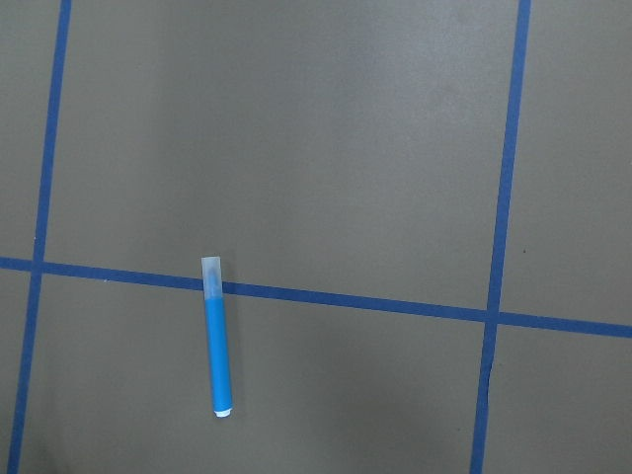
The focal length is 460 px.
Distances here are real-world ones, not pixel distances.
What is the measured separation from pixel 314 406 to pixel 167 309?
150 millimetres

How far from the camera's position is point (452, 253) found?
1.253 feet

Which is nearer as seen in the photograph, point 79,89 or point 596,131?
point 596,131

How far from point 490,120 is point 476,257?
115mm

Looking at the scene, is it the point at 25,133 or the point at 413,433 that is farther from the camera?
the point at 25,133

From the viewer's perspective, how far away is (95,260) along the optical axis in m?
0.397

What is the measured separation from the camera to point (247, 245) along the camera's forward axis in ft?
1.283

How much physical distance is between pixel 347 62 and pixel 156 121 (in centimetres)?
17.3

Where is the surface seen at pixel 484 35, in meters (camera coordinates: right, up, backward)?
(0.142, 0.170, -0.385)

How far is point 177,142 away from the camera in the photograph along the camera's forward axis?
39.7cm

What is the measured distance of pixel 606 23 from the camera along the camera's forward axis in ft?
1.246

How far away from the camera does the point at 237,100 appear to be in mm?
395

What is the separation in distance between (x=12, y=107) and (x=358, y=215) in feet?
1.064

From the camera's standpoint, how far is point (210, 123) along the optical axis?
396mm

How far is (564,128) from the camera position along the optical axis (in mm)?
380

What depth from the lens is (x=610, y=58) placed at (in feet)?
1.243

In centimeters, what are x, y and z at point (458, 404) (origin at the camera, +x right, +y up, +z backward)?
(11.8, -14.1, -37.8)

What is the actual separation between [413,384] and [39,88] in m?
0.417

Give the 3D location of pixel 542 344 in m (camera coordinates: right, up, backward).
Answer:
(0.187, -0.090, -0.376)

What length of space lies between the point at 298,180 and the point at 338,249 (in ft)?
0.224
